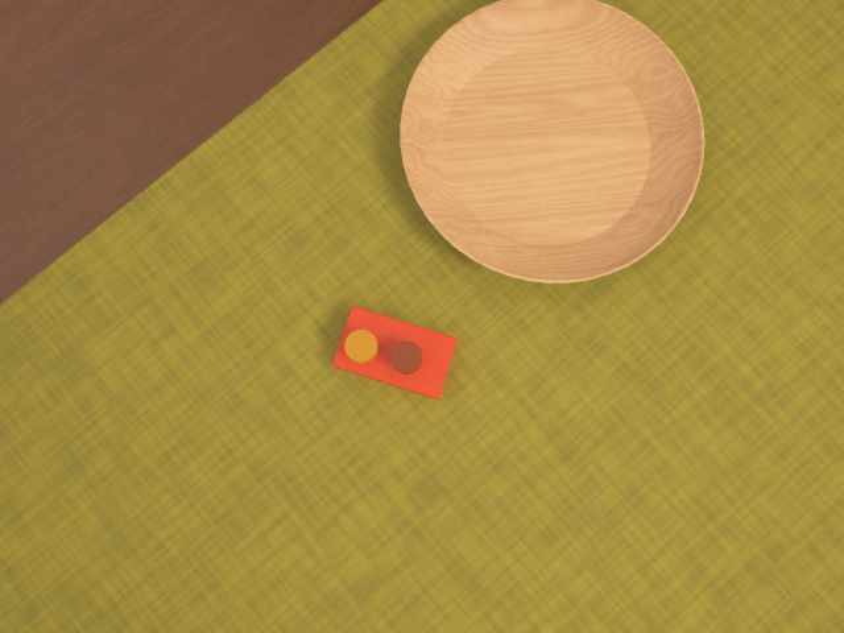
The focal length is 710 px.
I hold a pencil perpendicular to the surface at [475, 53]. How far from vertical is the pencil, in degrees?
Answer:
32°
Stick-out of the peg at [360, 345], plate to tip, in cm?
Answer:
1.1cm
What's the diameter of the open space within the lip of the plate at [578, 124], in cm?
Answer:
22.0cm
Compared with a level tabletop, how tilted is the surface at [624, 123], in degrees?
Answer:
0°
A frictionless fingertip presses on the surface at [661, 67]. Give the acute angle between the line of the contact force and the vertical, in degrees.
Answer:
37°
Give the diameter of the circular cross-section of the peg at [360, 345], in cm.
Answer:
2.3cm
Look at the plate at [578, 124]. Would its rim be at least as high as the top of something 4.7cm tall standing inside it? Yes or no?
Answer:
no
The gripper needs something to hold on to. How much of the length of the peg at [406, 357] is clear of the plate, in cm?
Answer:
1.1cm
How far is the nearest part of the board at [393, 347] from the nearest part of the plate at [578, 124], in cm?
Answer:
5.5cm
